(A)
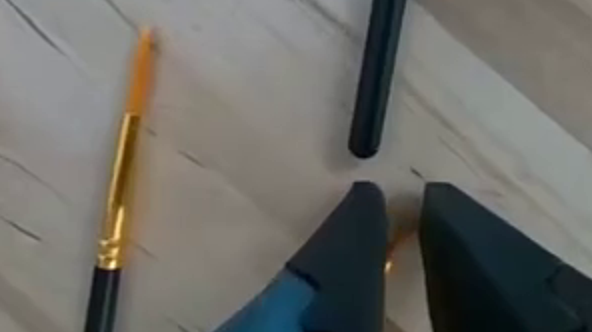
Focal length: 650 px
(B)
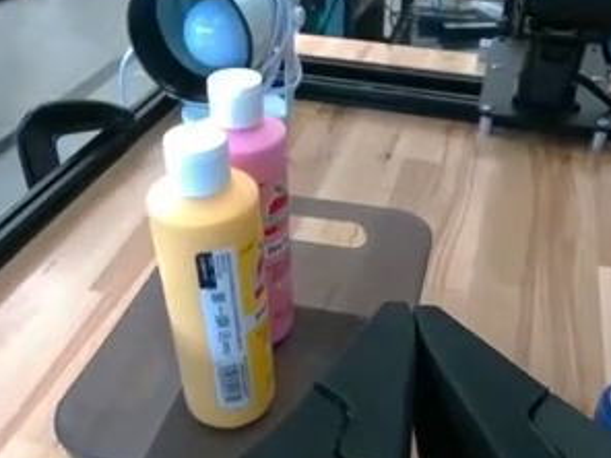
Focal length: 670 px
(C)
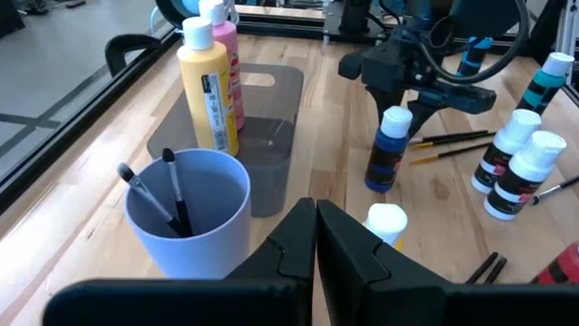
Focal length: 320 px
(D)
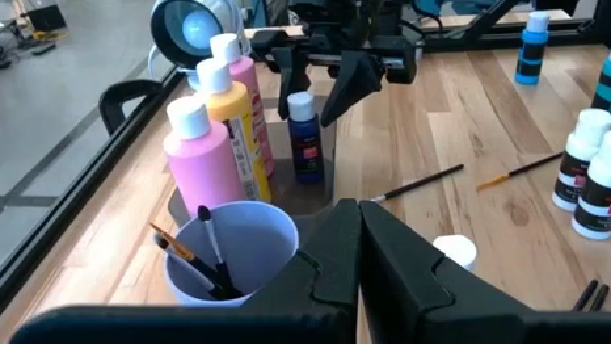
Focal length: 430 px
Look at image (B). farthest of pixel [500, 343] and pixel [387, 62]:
pixel [387, 62]
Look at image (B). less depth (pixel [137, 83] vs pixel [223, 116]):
pixel [223, 116]
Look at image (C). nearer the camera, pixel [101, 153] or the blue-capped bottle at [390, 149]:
the blue-capped bottle at [390, 149]
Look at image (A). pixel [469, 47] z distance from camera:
92mm
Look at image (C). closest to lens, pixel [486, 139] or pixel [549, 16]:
pixel [486, 139]
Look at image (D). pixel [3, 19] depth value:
3918mm
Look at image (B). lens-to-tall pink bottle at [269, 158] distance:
342mm
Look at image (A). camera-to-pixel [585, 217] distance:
96mm
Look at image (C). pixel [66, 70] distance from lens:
2373mm
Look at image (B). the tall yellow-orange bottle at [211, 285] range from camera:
299mm
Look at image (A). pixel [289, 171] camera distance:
100mm
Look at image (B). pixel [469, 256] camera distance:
490mm
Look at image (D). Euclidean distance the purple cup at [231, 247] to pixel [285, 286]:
229mm
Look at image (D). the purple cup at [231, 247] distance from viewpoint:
286mm
